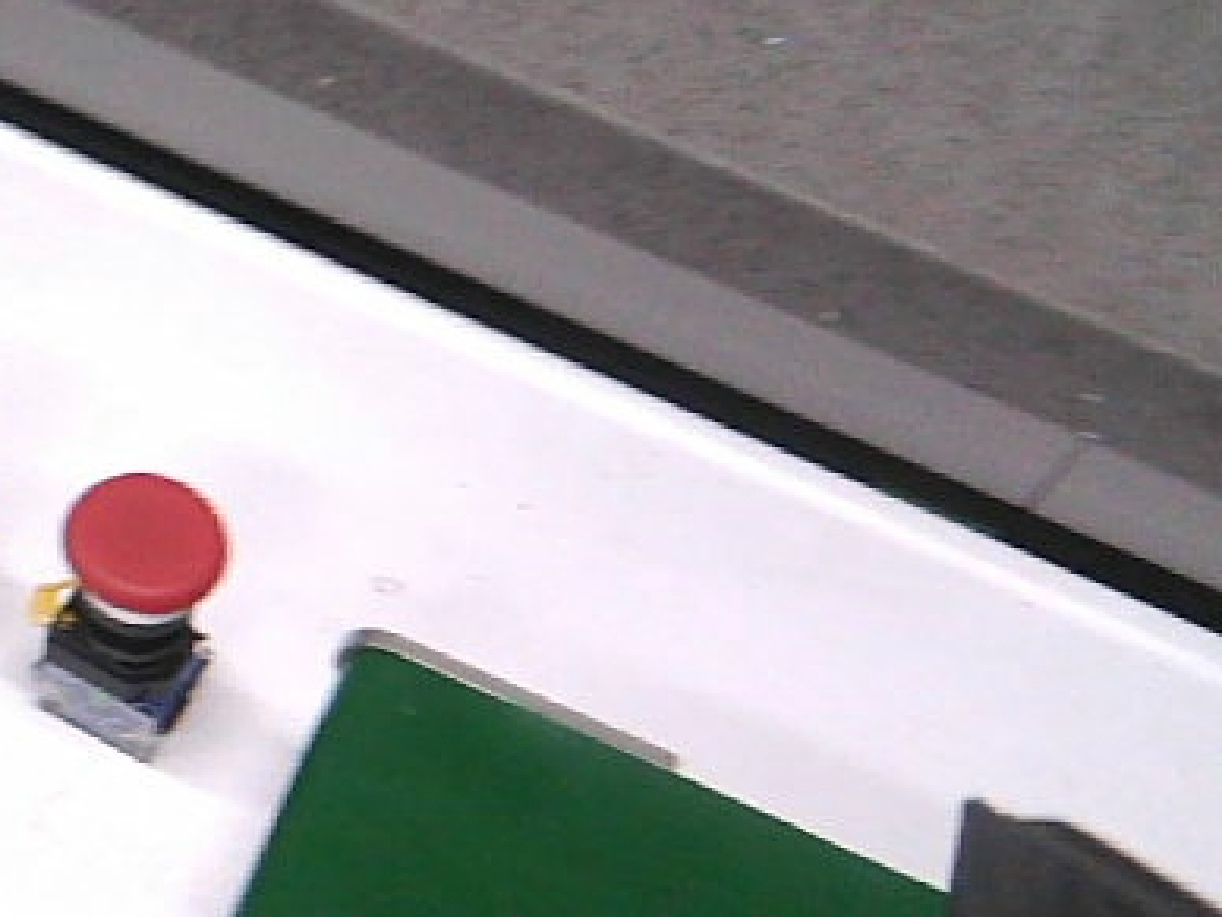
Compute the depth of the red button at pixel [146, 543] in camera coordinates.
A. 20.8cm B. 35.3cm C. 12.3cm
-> B
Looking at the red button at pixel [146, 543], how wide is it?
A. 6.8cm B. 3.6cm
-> B
